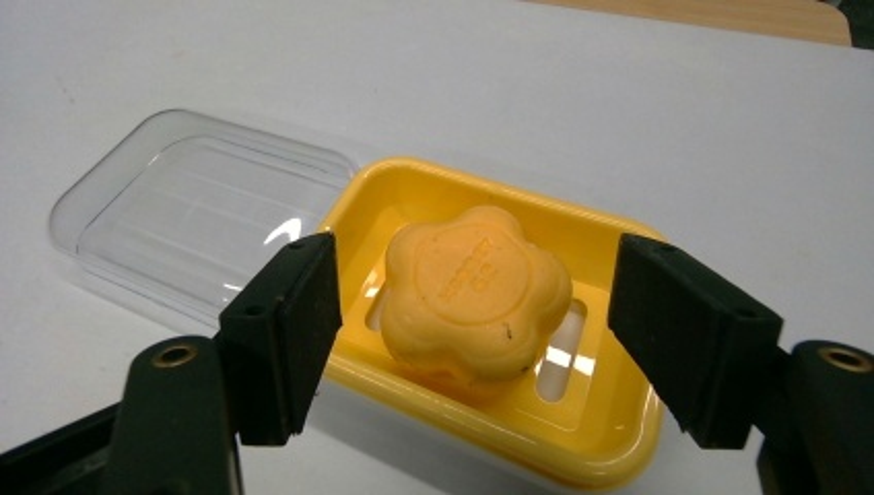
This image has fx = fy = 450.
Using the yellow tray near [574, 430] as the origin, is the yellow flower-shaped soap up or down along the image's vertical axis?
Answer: Up
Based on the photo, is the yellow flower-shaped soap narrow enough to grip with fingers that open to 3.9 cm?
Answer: No
